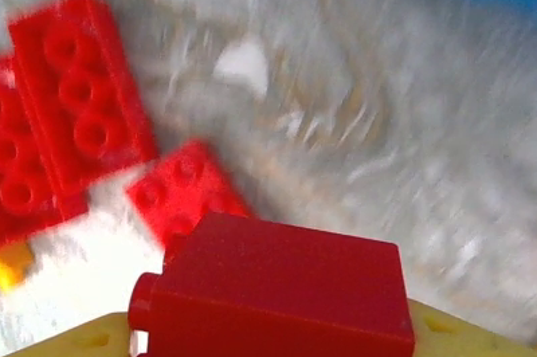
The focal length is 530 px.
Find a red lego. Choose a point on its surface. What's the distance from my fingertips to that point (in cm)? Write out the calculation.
Where the fingertips would meet: pixel (258, 337), depth: about 9.3 cm
Red lego: pixel (279, 325), depth: about 7.0 cm
Ahead = object depth - fingertip depth = 7.0 - 9.3 = -2.3 cm
Right of the fingertips: about 0.3 cm
Down from the fingertips: about -1.1 cm
Distance = sqrt(ahead^2 + right^2 + down^2) = sqrt((-2.3)^2 + 0.3^2 + (-1.1)^2) = 2.6 cm
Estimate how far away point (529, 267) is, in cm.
18.5
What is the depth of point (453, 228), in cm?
18.7
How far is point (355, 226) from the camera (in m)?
0.19
